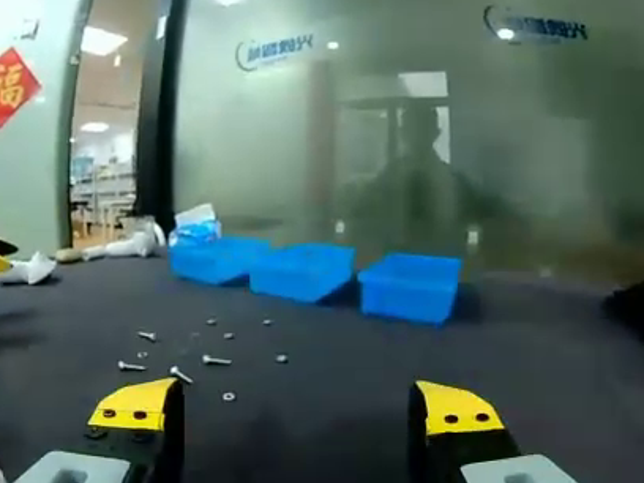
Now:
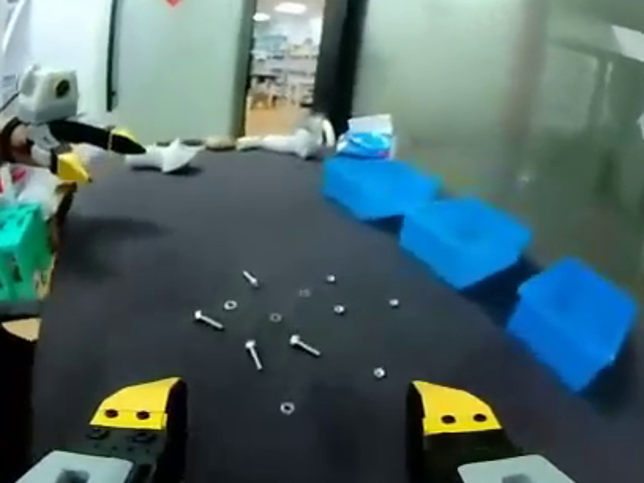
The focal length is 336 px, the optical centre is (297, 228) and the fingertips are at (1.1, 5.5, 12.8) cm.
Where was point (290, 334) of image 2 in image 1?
[201, 357]
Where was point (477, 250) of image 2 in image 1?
[318, 268]
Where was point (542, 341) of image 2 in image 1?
[394, 304]
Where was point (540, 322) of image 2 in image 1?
[385, 290]
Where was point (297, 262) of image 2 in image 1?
[179, 319]
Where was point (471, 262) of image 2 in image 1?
[316, 279]
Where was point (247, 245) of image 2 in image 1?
[132, 317]
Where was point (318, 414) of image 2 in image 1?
[253, 393]
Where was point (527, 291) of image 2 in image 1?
[366, 275]
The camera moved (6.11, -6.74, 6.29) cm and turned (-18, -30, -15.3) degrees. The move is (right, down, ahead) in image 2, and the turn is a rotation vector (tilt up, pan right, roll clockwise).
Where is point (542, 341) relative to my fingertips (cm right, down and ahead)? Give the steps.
Match in image 1: (394, 304)
Lens distortion: too large to triangulate
Depth ≈ 23.9 cm
Right of the camera ≈ 22.9 cm
Down from the camera ≈ 10.6 cm
From the fingertips = (right, down, depth) - fingertips = (22.9, 10.6, 23.9) - (1.1, 5.5, 12.8) = (21.8, 5.1, 11.1) cm
Would the fingertips close on that exact spot? no
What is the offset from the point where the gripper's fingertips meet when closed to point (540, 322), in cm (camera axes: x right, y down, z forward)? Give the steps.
Match in image 1: (385, 290)
Lens distortion: too large to triangulate
Depth ≈ 24.1 cm
Right of the camera ≈ 22.4 cm
Down from the camera ≈ 8.7 cm
From the fingertips = (right, down, depth) - fingertips = (22.4, 8.7, 24.1) - (1.1, 5.5, 12.8) = (21.3, 3.2, 11.3) cm
Would the fingertips close on that exact spot? no
